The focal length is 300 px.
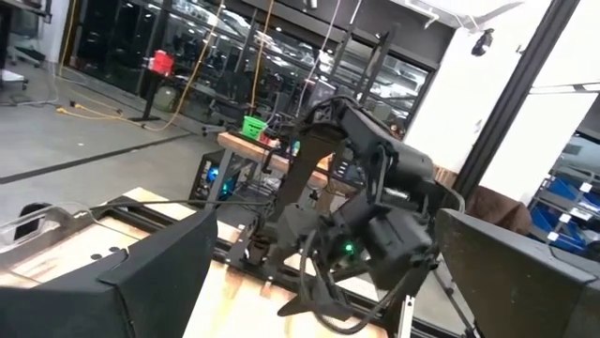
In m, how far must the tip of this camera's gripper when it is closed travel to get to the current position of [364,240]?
0.280

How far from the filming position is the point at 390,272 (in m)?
0.329

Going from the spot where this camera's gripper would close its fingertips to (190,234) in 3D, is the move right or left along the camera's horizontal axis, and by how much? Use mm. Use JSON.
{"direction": "left", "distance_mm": 41}

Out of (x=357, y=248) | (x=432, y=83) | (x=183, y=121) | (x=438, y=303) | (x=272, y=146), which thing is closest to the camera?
(x=357, y=248)

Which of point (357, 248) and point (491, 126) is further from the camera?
point (491, 126)

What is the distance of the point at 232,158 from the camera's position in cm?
204.4

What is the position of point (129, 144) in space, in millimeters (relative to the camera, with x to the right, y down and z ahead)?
(-1874, -303, 3289)

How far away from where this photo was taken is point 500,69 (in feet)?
12.441

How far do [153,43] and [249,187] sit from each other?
3045 mm

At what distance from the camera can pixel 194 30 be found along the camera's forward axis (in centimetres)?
433.8

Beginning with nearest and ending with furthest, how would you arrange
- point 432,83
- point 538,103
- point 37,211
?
point 37,211, point 538,103, point 432,83

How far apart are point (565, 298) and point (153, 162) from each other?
3.438 m

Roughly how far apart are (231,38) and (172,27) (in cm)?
89.3

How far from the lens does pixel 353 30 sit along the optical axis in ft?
13.915

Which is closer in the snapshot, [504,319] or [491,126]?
[504,319]

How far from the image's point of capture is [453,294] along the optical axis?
299.2 cm

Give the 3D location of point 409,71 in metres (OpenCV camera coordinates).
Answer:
(1.538, -1.432, 4.334)

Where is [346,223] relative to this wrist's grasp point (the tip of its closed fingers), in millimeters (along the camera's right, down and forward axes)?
(47, 47, 278)

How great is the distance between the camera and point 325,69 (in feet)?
14.227

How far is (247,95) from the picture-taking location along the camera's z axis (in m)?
4.332

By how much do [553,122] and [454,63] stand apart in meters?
1.350

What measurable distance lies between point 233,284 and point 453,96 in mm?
4164

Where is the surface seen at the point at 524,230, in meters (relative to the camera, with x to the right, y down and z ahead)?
(1.966, 0.516, 2.653)

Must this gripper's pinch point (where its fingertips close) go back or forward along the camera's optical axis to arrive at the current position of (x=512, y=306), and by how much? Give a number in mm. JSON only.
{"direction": "back", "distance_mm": 36}

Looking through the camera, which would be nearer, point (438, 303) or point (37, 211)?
point (37, 211)

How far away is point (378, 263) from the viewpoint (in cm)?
33.7

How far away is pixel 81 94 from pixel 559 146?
612.7 centimetres
